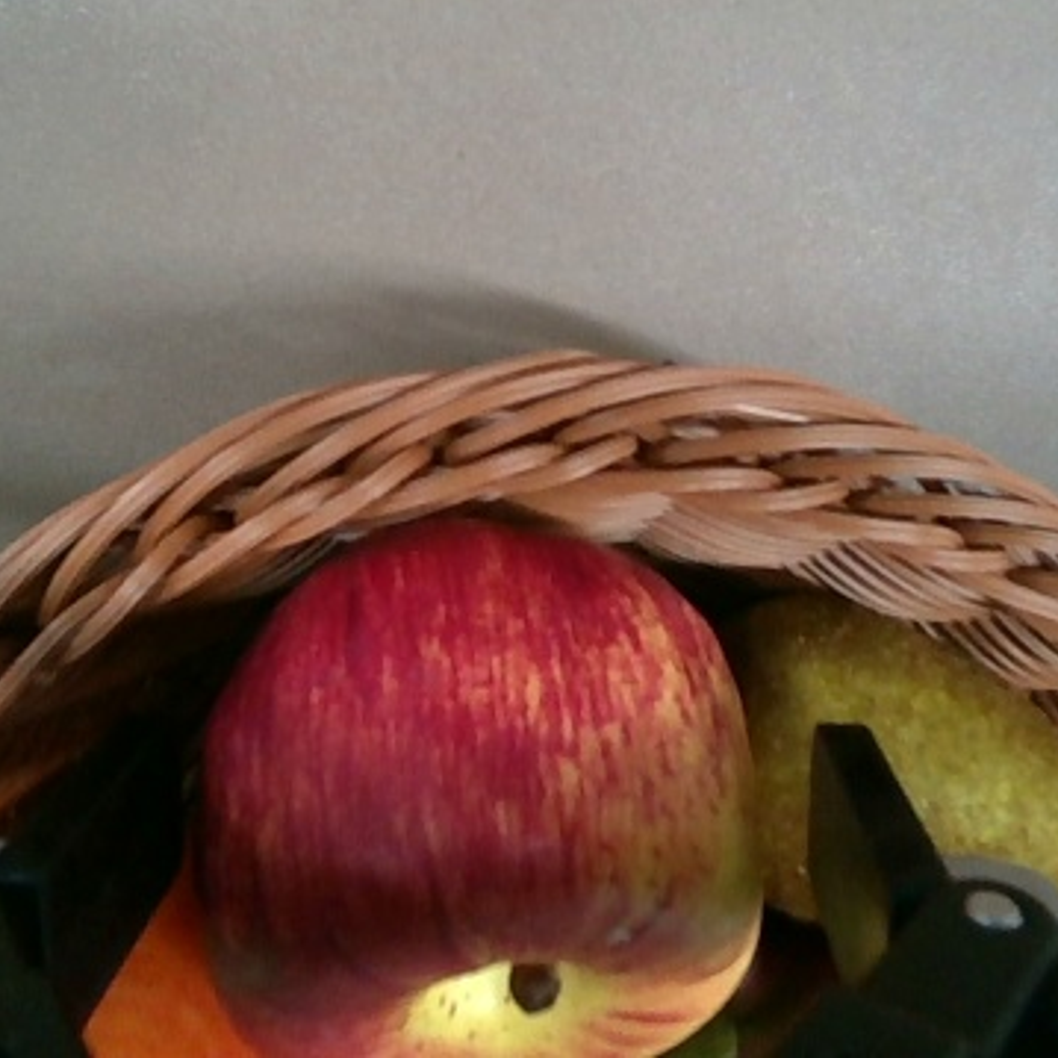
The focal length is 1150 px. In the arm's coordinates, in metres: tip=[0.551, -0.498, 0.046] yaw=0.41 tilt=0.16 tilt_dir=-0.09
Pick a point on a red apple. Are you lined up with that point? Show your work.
Red apple: pixel (473, 779)
Where the gripper would land: (497, 795)
Offset right in the image ≈ -0.004 m
Offset up in the image ≈ 0.025 m
Image right, in the arm's axes = (cos(yaw), sin(yaw)) = (cos(0.41), sin(0.41)) = (0.917, 0.399)
Image up, in the arm's axes = (-sin(yaw), cos(yaw)) = (-0.399, 0.917)
Move = offset right × image right + offset up × image up = -0.004 × (0.917, 0.399) + 0.025 × (-0.399, 0.917) = (-0.014, 0.021) m
Goal = tip + move = (0.551, -0.498) + (-0.014, 0.021) = (0.537, -0.477) m
Length of the move = √((-0.014)² + 0.021²) = 0.025 m
Lined up (within 0.02 m)? 0.025 ≥ 0.02, so no
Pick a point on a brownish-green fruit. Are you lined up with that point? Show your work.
Brownish-green fruit: pixel (944, 717)
Where the gripper would land: (497, 795)
Offset right in the image ≈ 0.066 m
Offset up in the image ≈ 0.007 m
Image right, in the arm's axes = (cos(yaw), sin(yaw)) = (cos(0.41), sin(0.41)) = (0.917, 0.399)
Image up, in the arm's axes = (-sin(yaw), cos(yaw)) = (-0.399, 0.917)
Move = offset right × image right + offset up × image up = 0.066 × (0.917, 0.399) + 0.007 × (-0.399, 0.917) = (0.058, 0.033) m
Goal = tip + move = (0.551, -0.498) + (0.058, 0.033) = (0.609, -0.465) m
Length of the move = √(0.058² + 0.033²) = 0.067 m
Lined up (within 0.02 m)? 0.067 ≥ 0.02, so no
